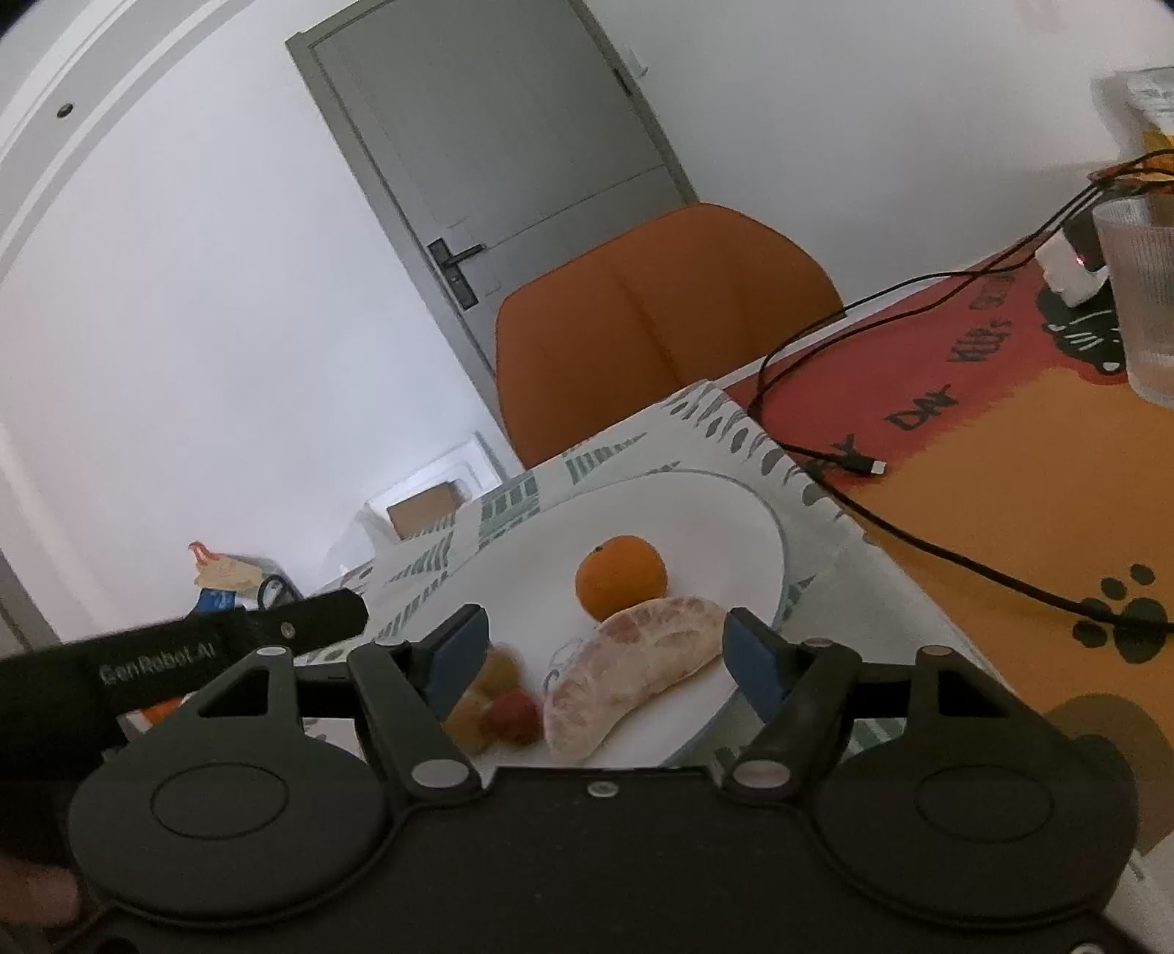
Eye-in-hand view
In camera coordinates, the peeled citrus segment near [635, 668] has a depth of 0.207 m.
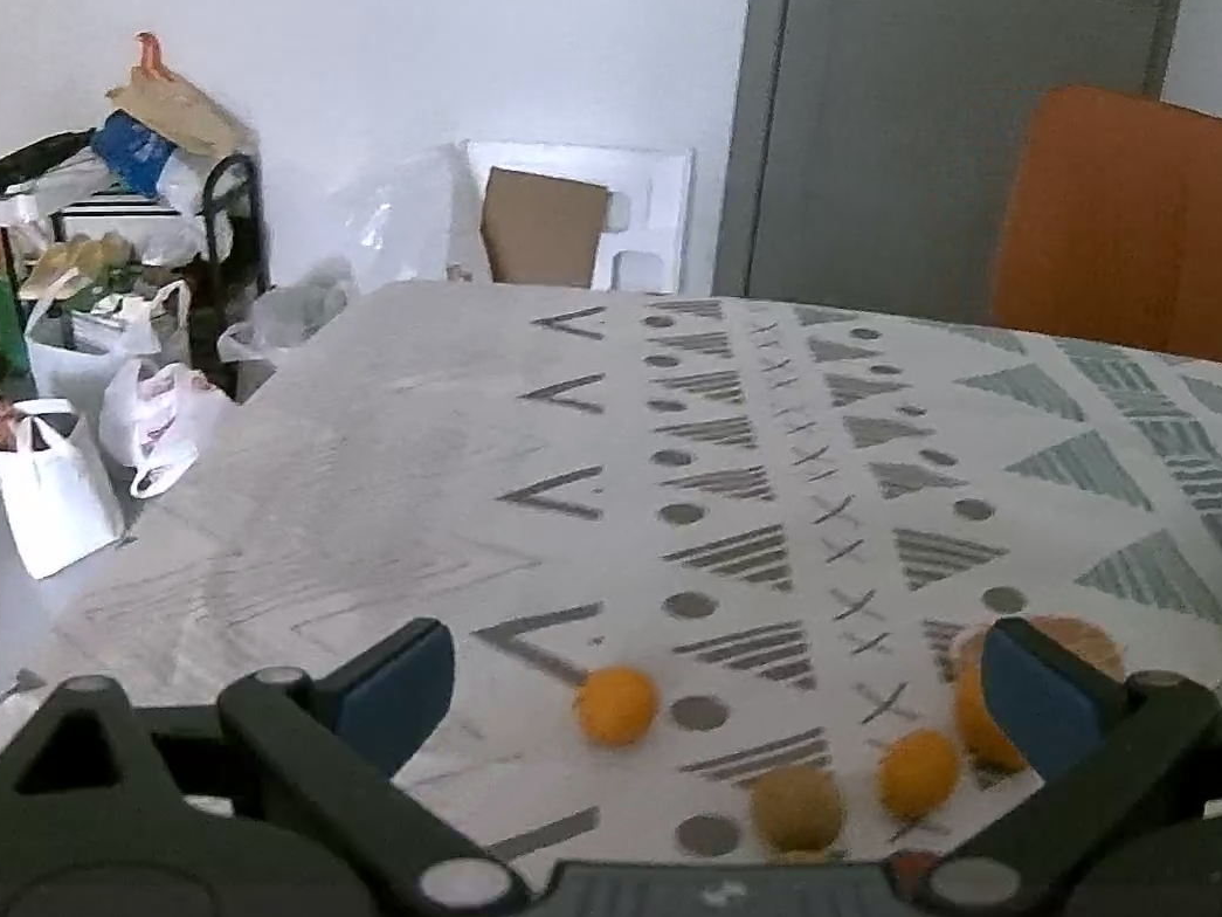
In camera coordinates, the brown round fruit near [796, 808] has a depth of 0.223 m.
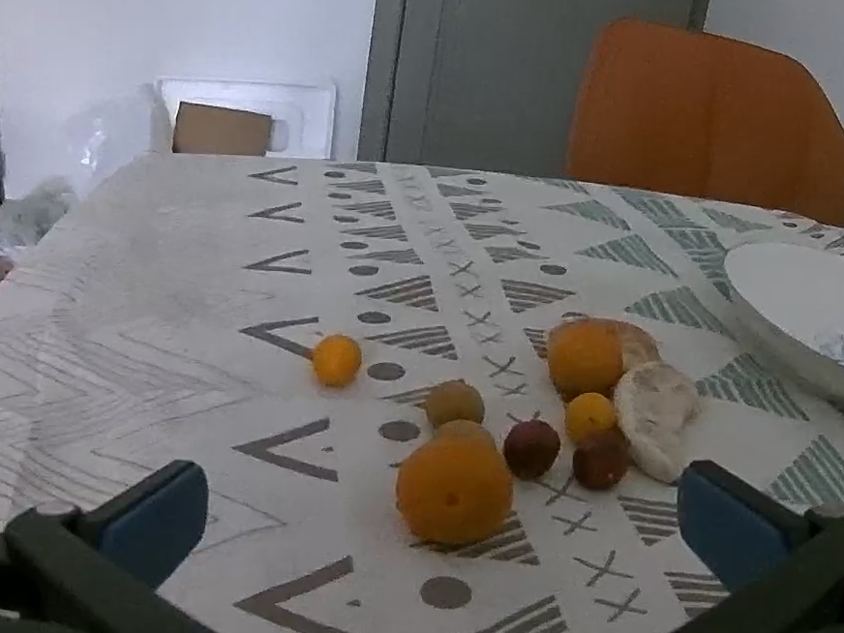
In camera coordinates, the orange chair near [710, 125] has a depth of 0.970 m.
